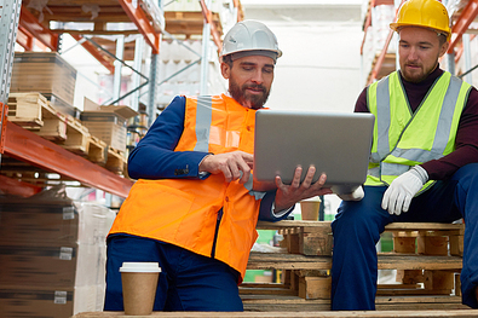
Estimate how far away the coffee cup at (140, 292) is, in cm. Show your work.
Edges: (140, 262), (140, 315)
True size ≈ 16.0 cm
Apparent size = 315 − 262 = 53 px
Focal length ≈ 560 px
Distance = focal length × true size ÷ apparent size = 560 × 16.0 ÷ 53 = 169.1 cm
